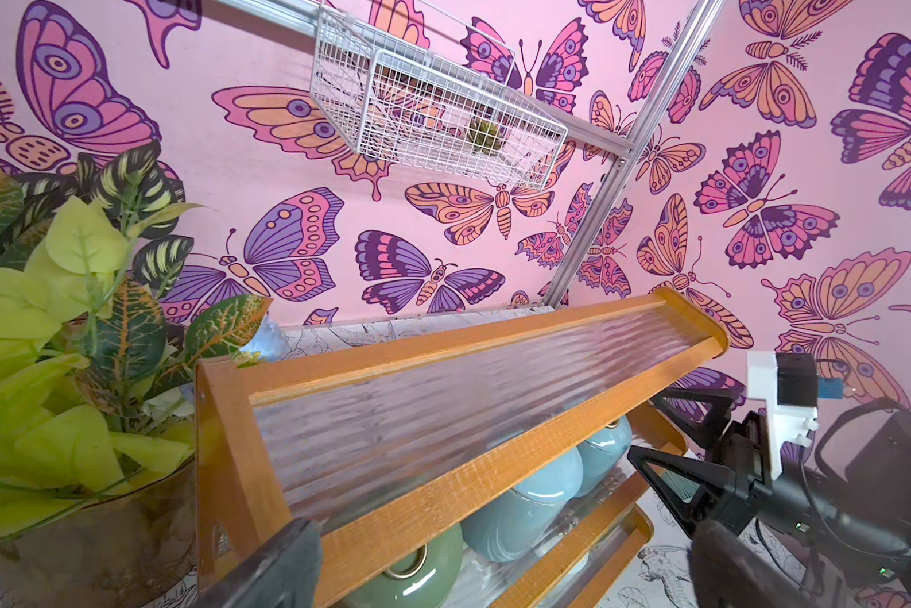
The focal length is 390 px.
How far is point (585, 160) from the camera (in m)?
0.80
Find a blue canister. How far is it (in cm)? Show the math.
Location: (505, 527)
Edge pixels: (474, 550), (582, 478)
Size in pixels = √((582 - 474)² + (550 - 478)²) = 130 px
Actual size ≈ 10.0 cm
Depth = focal length · actual size / size in pixels = 390 · 10.0 / 130 = 30.0 cm
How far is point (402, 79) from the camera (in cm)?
50.1
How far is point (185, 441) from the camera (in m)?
0.25
